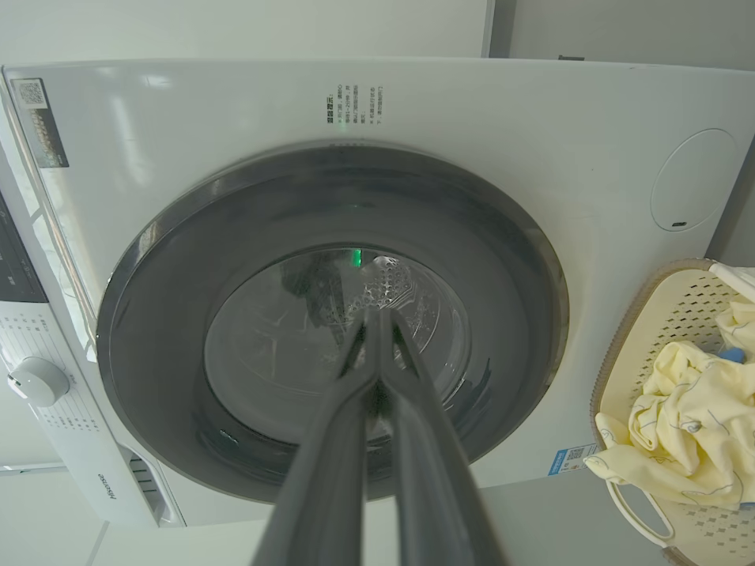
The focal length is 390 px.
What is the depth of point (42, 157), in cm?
25.6
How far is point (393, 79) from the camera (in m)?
0.28
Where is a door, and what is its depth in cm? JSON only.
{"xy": [176, 299], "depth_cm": 30.4}
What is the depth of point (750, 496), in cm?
33.2
